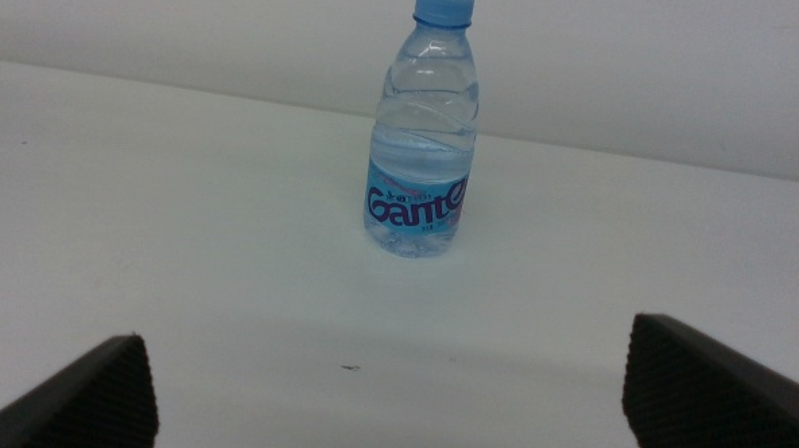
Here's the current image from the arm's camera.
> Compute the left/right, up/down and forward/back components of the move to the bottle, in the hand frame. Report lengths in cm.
Right 2.5cm; up 0.1cm; forward 23.9cm
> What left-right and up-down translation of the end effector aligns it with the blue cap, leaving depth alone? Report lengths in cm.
Right 3.1cm; up 7.1cm
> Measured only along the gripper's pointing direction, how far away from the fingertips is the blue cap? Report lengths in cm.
22.2cm
